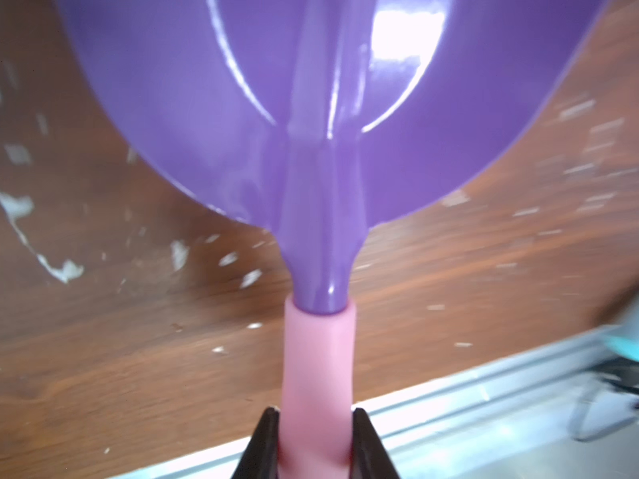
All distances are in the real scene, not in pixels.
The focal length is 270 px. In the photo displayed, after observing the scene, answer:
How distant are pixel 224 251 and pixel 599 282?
0.243 metres

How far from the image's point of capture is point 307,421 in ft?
0.218

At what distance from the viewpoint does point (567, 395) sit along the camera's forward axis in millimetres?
246

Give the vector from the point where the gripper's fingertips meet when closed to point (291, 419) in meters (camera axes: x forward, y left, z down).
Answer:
(-0.026, 0.004, -0.010)

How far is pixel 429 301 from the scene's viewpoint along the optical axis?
149mm

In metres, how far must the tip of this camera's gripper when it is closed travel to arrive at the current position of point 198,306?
0.057

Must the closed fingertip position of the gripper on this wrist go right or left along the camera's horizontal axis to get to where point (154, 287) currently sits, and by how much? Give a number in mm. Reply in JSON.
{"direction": "left", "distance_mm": 61}

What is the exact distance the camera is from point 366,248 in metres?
0.123

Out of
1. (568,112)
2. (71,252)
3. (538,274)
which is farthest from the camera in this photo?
(538,274)

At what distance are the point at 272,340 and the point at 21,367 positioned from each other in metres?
0.098

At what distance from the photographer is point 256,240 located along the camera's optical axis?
0.348 ft

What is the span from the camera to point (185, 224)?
0.096 m

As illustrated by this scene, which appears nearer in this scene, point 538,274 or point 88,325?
point 88,325

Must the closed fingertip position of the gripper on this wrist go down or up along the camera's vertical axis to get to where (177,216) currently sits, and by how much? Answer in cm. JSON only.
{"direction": "up", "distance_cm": 6.1}

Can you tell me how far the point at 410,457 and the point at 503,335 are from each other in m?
0.117

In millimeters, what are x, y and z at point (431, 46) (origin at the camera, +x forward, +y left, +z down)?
(86, -35, -56)

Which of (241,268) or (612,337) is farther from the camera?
(612,337)

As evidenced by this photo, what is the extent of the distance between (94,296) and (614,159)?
0.249 meters

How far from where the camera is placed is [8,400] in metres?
0.102

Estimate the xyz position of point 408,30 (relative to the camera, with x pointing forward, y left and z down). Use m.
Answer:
(0.083, -0.026, -0.059)

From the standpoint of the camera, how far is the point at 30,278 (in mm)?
88

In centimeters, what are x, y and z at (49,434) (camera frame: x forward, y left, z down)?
(11.4, 12.3, 8.3)

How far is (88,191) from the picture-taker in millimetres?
84

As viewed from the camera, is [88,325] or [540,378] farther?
[540,378]

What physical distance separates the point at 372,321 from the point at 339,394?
0.254ft

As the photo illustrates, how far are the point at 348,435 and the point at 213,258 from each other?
0.073 metres

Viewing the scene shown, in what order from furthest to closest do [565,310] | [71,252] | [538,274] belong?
[565,310], [538,274], [71,252]
